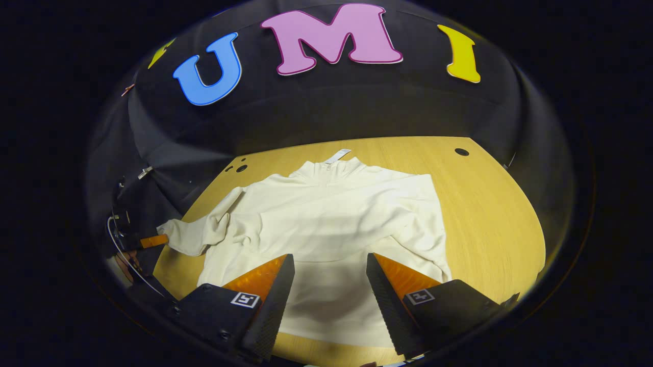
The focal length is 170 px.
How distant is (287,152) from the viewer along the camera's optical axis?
699mm

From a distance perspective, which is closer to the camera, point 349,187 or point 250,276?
point 250,276

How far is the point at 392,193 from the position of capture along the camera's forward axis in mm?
350

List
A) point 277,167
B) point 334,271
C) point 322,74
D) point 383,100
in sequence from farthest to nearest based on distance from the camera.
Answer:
point 277,167, point 383,100, point 322,74, point 334,271

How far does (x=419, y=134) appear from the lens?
582 millimetres

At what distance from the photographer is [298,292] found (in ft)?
0.706

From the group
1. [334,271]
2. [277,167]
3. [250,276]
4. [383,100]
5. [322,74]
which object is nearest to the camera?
[250,276]

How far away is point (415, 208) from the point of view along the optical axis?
11.88 inches

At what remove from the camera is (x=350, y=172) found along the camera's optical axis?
1.505 feet

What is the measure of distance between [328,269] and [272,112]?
23.39 inches

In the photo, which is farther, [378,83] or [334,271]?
[378,83]

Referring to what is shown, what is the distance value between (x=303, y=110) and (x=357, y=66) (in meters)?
0.269

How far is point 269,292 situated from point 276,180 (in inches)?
17.68

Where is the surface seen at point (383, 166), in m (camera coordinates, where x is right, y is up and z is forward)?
(0.170, 0.071, 0.473)

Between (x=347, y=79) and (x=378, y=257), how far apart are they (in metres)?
0.547

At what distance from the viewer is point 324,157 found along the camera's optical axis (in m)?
0.595

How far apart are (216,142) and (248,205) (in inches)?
19.47

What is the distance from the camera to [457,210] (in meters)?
0.279

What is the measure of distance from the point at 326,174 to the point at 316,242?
0.798ft

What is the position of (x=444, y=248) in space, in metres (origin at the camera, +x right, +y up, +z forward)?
(0.204, -0.121, 0.215)

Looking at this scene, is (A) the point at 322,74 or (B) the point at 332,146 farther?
(B) the point at 332,146

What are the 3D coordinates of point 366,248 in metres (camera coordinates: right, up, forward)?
(0.070, -0.123, 0.269)

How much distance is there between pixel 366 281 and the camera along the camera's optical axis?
0.709 feet
